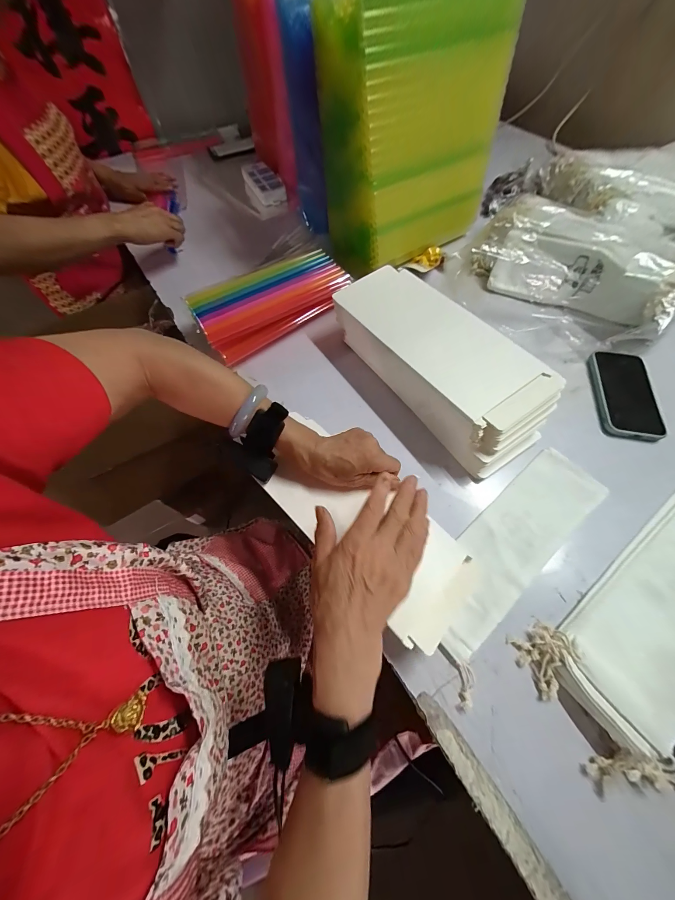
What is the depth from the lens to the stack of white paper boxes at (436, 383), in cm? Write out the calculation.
Edges: (368, 274), (529, 446)
Actual size across the view ≈ 35.7 cm
Apparent size = √((529 - 368)² + (446 - 274)²) = 236 px
Focal length ≈ 300 px
Depth = focal length · actual size / apparent size = 300 · 35.7 / 236 = 45.4 cm
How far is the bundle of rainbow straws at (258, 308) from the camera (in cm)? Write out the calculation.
Edges: (203, 334), (340, 267)
Actual size across the view ≈ 27.5 cm
Apparent size = √((340 - 203)² + (334 - 267)²) = 153 px
Depth = focal length · actual size / apparent size = 300 · 27.5 / 153 = 53.9 cm
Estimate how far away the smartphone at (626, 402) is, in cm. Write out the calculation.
Edges: (608, 351), (638, 440)
Actual size across the view ≈ 14.4 cm
Apparent size = √((638 - 608)² + (440 - 351)²) = 94 px
Depth = focal length · actual size / apparent size = 300 · 14.4 / 94 = 46.0 cm
